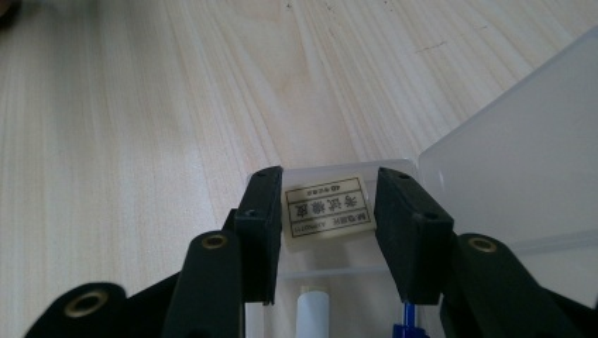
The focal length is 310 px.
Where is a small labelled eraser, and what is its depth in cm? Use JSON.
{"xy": [326, 209], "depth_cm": 10.1}
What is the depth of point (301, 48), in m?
0.178
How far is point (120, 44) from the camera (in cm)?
19.1
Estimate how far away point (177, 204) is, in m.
0.149
